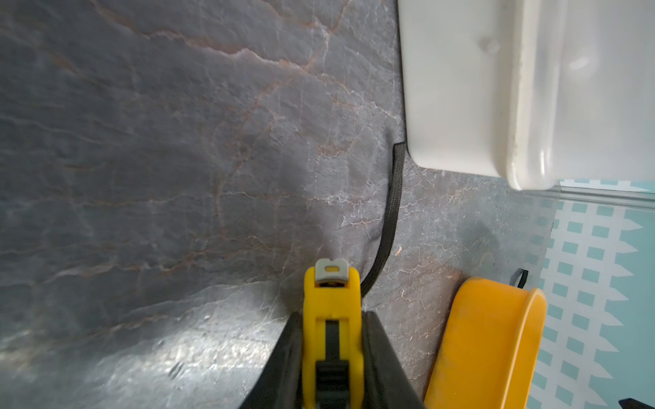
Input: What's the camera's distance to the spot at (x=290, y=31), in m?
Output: About 0.106 meters.
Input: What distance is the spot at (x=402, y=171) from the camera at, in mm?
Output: Maybe 169 millimeters.
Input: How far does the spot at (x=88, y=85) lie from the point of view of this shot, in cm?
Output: Close to 6.9 centimeters.
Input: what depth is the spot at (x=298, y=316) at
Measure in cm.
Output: Close to 9.1 centimeters.
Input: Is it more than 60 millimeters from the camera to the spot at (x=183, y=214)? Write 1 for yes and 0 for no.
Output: 1
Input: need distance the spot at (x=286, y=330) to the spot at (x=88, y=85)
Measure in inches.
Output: 3.8 inches or so.
